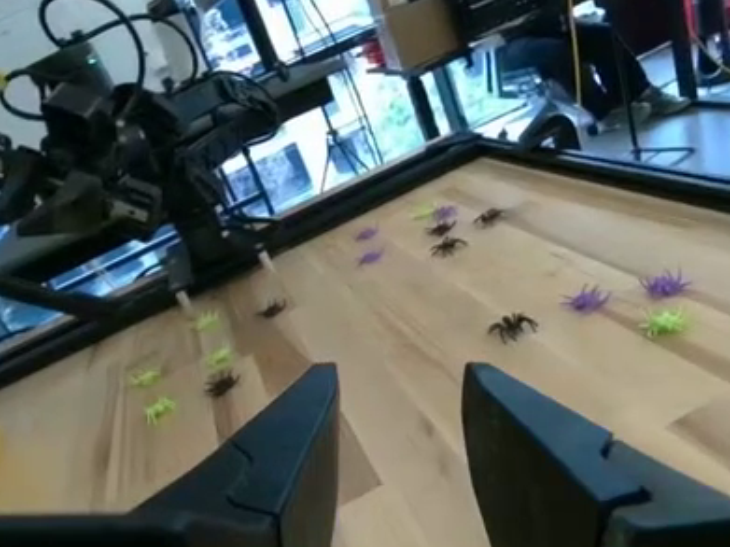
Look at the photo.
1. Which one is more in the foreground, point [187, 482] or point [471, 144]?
Point [187, 482]
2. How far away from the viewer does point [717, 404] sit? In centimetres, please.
Approx. 30.3 cm
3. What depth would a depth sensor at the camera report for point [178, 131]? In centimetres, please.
Approx. 69.9 cm
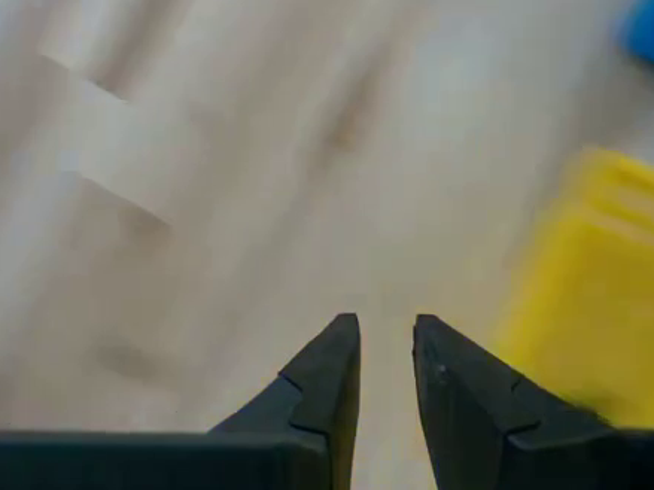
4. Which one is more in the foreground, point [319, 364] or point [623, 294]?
Point [319, 364]
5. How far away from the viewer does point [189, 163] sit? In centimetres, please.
Approx. 22.7 cm
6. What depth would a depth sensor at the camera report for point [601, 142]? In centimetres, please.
Approx. 20.9 cm
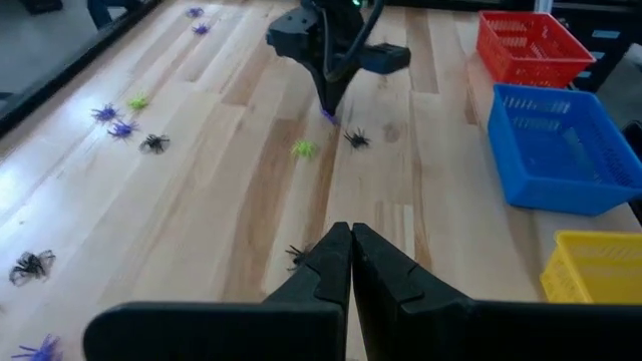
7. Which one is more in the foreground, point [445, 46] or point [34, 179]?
Point [34, 179]
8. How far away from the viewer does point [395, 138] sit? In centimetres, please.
Approx. 40.6 cm
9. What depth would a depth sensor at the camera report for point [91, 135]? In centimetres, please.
Approx. 40.5 cm
